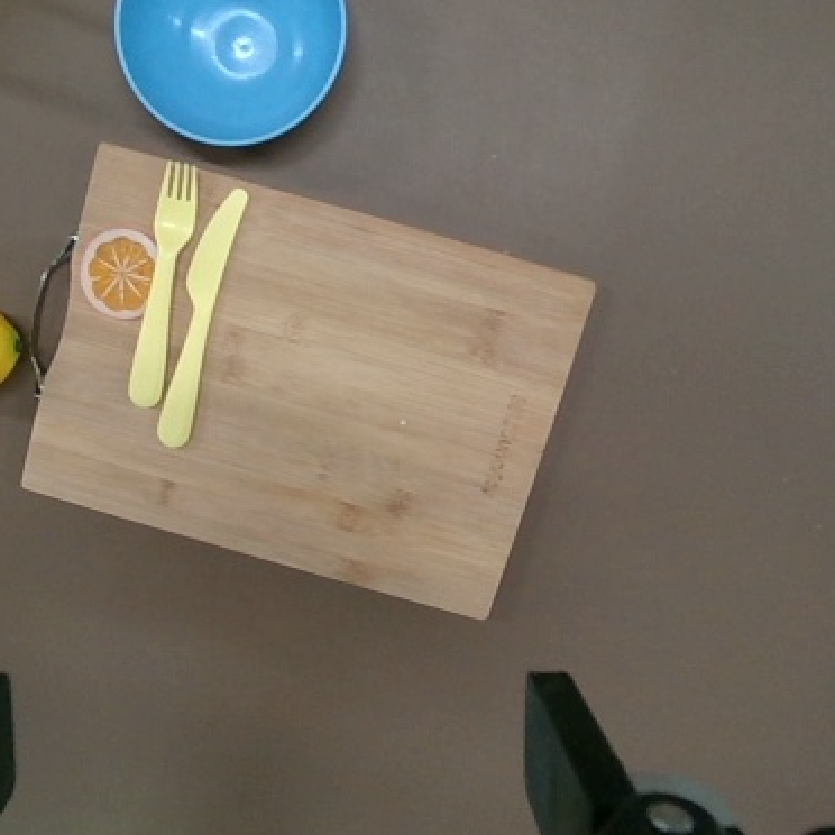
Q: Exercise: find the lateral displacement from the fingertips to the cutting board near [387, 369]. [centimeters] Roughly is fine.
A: 5 to the right
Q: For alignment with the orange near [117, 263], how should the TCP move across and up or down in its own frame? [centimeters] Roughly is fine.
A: 12 to the left and 9 up
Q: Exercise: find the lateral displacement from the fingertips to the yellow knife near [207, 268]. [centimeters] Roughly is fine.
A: 7 to the left
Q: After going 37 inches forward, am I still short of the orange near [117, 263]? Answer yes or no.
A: No
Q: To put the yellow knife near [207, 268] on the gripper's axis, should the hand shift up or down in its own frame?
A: up
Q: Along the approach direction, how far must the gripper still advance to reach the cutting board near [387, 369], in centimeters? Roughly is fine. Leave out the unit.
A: 40
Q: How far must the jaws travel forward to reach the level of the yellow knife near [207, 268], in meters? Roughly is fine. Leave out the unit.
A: 0.40
